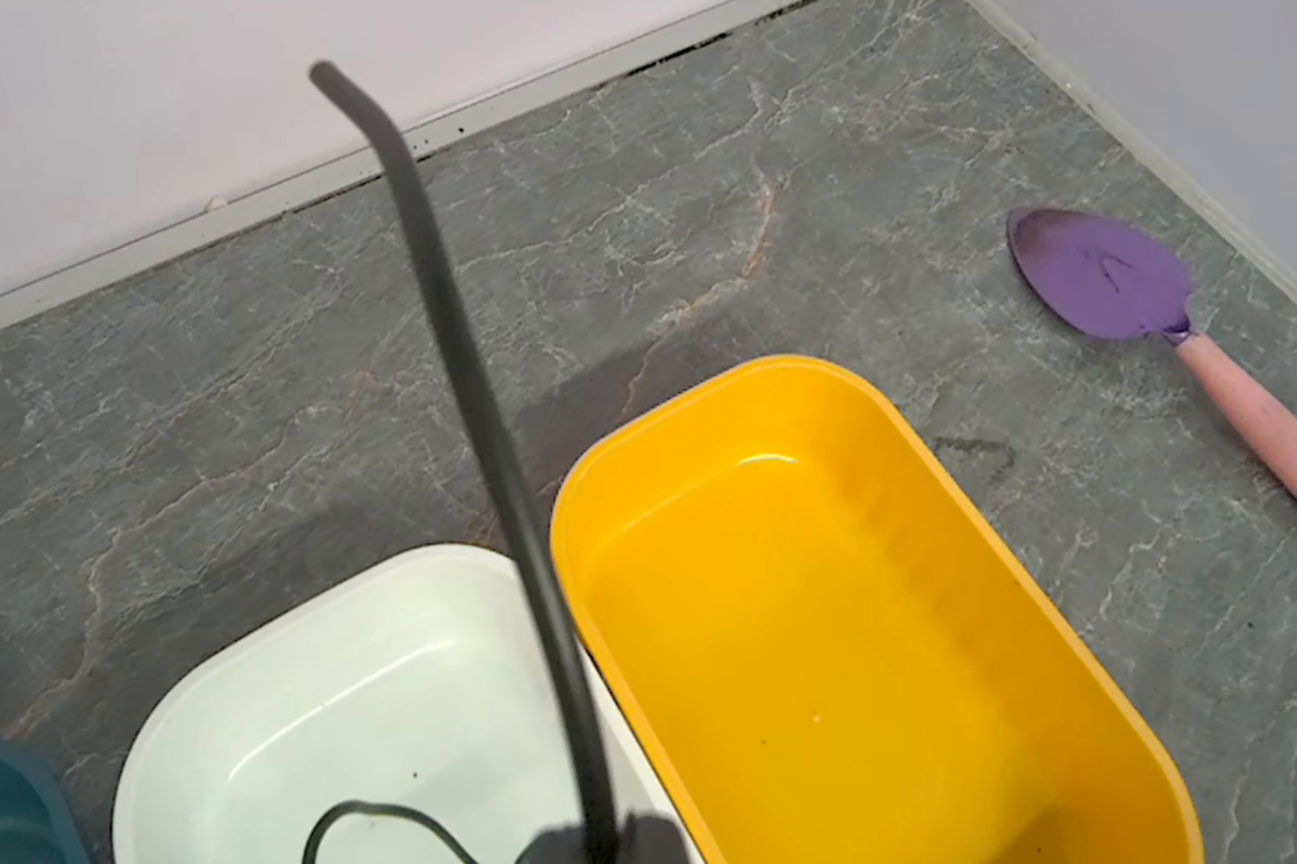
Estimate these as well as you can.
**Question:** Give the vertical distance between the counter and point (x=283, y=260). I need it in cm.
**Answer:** 0.0

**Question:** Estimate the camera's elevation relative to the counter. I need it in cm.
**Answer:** 43.4

